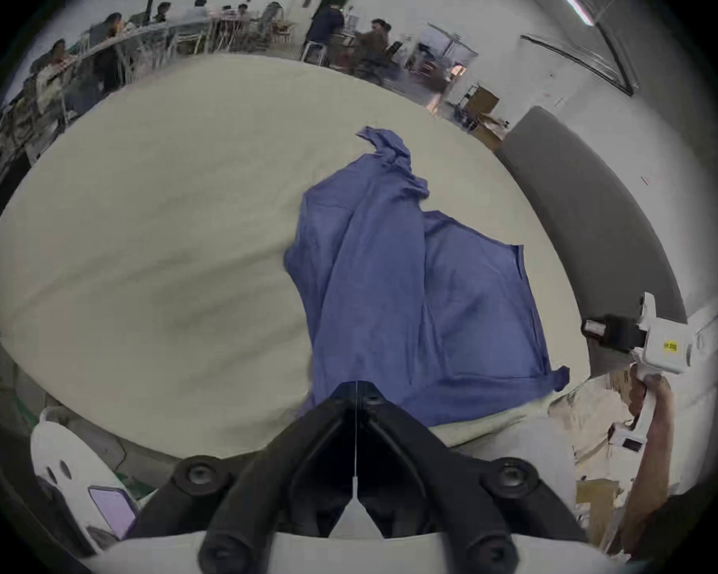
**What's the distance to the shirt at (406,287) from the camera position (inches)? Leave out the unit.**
11.0

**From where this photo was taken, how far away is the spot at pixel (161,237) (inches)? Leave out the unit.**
7.5

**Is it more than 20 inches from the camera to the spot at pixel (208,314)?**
no

